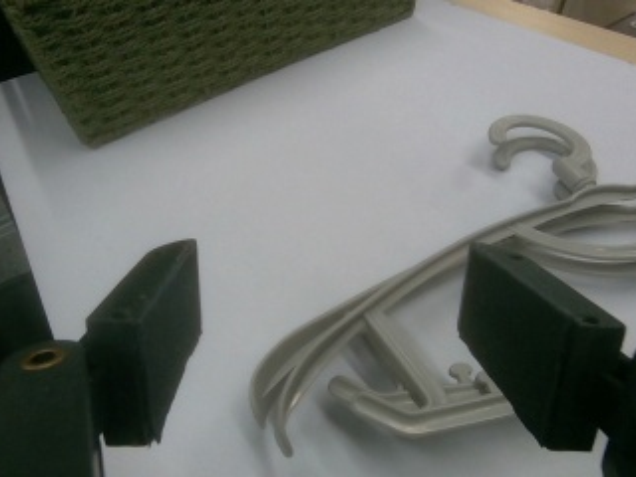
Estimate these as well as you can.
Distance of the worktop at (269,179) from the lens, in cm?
Depth: 31.9 cm.
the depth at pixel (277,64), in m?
I'd say 0.420 m.
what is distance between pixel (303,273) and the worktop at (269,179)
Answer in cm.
It's about 9.0 cm.
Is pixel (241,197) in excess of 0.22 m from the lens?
yes
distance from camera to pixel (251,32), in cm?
38.5 cm, roughly.
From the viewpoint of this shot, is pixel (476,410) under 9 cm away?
no
